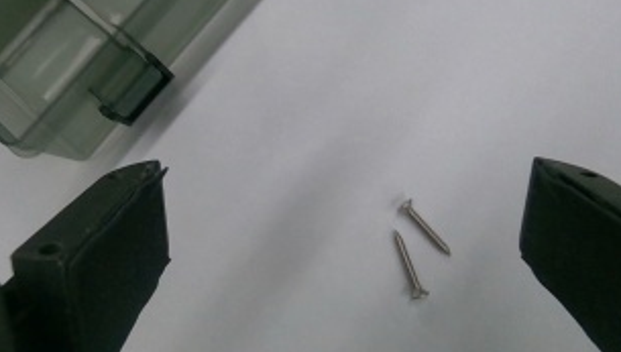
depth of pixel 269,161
Somewhere near 170 millimeters.
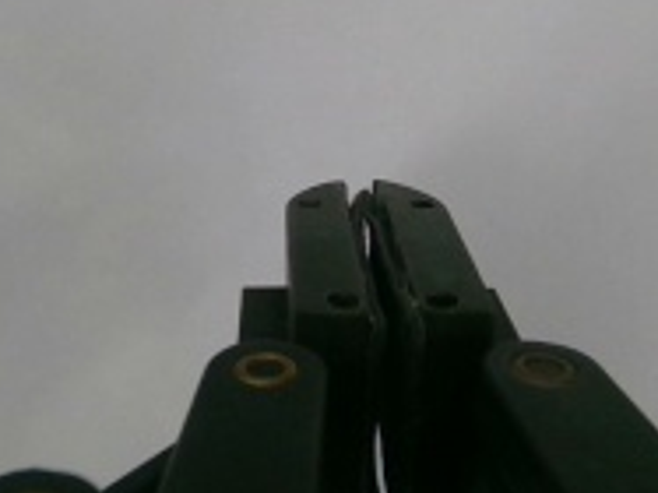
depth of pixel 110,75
Somewhere near 146 millimeters.
